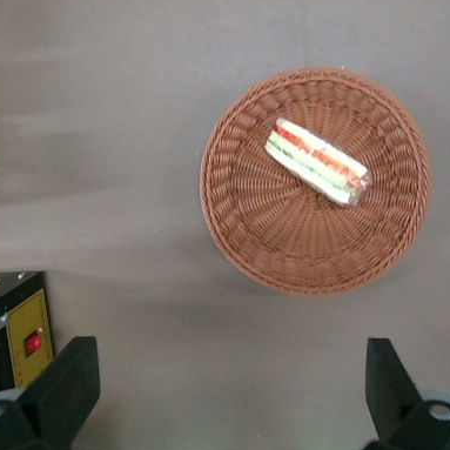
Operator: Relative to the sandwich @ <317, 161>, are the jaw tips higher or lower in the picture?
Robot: lower
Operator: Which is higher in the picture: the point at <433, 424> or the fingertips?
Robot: the fingertips
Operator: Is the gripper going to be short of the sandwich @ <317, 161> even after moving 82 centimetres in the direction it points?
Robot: no
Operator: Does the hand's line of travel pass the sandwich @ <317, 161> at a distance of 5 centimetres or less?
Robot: no
